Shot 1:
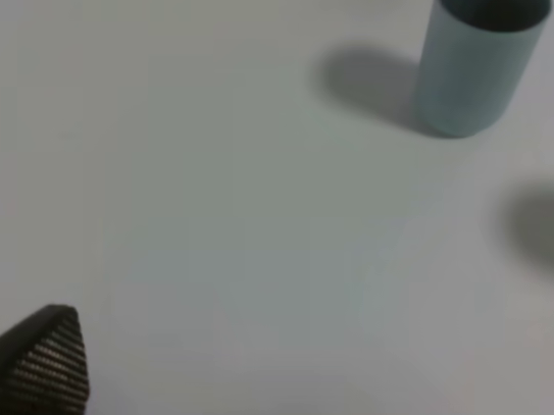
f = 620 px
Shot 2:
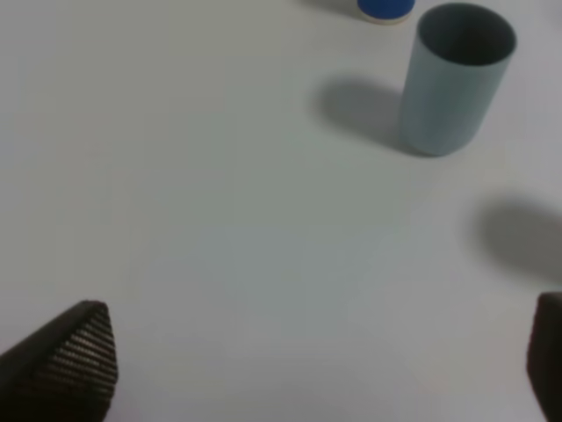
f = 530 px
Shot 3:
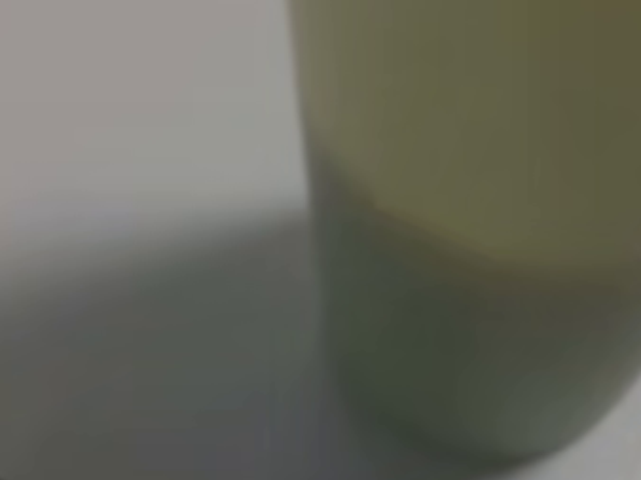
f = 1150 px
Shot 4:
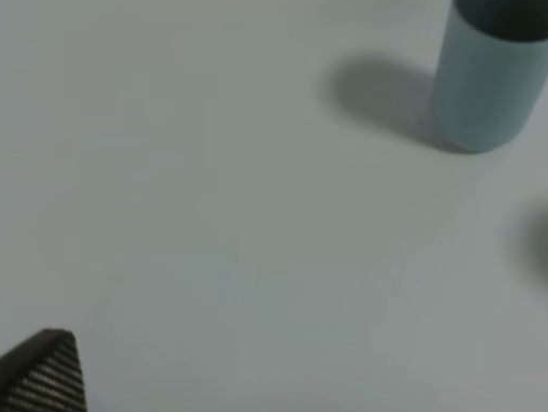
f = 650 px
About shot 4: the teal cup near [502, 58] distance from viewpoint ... 367 millimeters
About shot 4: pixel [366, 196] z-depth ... 420 millimeters
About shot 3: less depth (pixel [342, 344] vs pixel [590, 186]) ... Pixel [590, 186]
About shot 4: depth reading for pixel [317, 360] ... 361 millimeters
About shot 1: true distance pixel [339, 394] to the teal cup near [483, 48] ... 216 millimeters
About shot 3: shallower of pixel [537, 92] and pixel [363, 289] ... Pixel [537, 92]
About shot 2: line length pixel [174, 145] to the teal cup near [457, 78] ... 226 millimeters
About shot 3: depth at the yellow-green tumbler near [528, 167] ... 119 millimeters
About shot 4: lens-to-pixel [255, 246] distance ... 401 millimeters
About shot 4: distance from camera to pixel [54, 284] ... 389 millimeters
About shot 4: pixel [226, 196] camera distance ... 421 millimeters
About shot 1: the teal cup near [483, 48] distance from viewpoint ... 367 millimeters
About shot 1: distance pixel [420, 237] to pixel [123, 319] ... 190 millimeters
